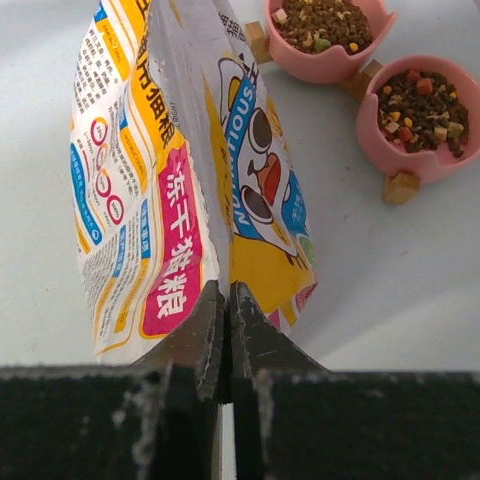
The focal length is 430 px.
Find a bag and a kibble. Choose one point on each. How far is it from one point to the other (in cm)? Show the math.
Bag: pixel (190, 205), depth ≈ 17.5 cm
Kibble: pixel (319, 24), depth ≈ 45.9 cm
Offset across the image ≈ 24.5 cm
Depth offset = 45.9 - 17.5 = 28.4 cm
Straight-line distance = √(offset across the image² + depth offset²) = √(24.5² + 28.4²) = 37.5 cm
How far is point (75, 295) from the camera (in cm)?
41.1
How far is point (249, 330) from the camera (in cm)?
9.9
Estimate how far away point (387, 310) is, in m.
0.421
